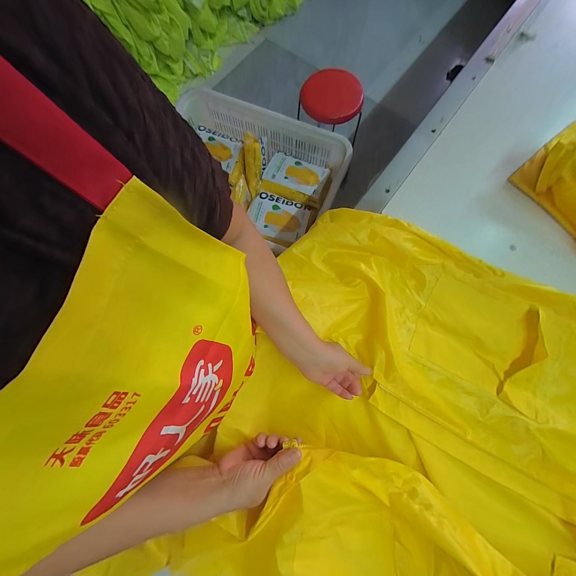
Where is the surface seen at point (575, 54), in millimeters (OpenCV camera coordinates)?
(762, -619, 668)

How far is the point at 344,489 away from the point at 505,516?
272 millimetres

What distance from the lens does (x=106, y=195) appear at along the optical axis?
0.14 metres

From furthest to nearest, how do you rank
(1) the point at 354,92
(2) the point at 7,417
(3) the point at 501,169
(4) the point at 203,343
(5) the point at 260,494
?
(1) the point at 354,92
(3) the point at 501,169
(5) the point at 260,494
(4) the point at 203,343
(2) the point at 7,417

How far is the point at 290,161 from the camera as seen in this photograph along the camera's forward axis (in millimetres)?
1159

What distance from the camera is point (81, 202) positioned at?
0.14 meters

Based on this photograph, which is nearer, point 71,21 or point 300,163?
point 71,21

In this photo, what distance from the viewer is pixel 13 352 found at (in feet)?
0.41

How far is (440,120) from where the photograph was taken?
57.2 cm

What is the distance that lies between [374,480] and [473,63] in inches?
36.15

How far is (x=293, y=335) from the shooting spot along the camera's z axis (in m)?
0.35

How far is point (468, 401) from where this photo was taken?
0.43m

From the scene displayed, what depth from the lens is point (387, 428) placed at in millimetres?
421

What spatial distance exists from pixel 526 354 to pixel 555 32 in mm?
856

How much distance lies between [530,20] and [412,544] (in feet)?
3.88

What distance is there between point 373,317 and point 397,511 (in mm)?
284

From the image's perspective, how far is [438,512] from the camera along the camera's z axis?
35.1 cm

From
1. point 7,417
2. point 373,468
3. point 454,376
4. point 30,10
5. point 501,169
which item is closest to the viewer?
point 30,10

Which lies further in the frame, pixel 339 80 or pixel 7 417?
pixel 339 80

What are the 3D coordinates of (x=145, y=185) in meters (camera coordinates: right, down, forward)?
(-0.087, -0.062, 0.154)

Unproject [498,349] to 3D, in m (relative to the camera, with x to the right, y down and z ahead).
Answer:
(0.372, 0.109, 0.446)

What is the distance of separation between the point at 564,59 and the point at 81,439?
4.062 ft

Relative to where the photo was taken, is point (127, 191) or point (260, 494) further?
point (260, 494)
